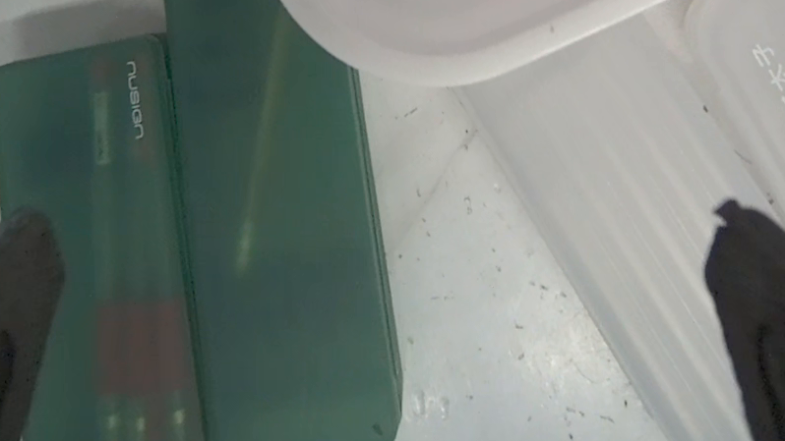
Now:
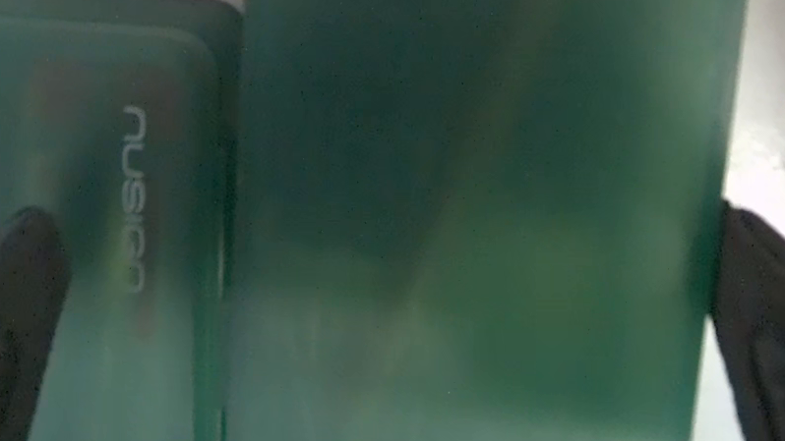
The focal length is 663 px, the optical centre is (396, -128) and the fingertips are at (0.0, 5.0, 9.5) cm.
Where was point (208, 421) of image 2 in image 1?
[178, 197]
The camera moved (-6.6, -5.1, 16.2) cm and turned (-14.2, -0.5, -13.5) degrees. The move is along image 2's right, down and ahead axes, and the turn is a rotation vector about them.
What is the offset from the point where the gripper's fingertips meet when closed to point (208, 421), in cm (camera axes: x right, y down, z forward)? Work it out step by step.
Same point in image 1: (178, 197)
Lens distortion: small
Corrected for the turn = (178, 197) rotated by (14.2, 0.5, 13.5) degrees = (154, -40)
Disparity in y = -40 - 421 = -461 px
Pixels from centre = -40 - (-128) = 88 px
Depth = (focal length * move down - pixels from centre * move ahead) / disparity = (663 * (-5.1) - 88 * 16.2) / (-461) = (-3381.3 - 1425.6) / (-461) = -4806.9 / (-461) = 10.4 cm
Right of the camera: about -3.0 cm
Down from the camera: about 8.1 cm
Offset = (right, down, depth) - fingertips = (-3.0, 8.1, 10.4) - (0.0, 5.0, 9.5) = (-3.0, 3.1, 0.9) cm
Between the fingers? no
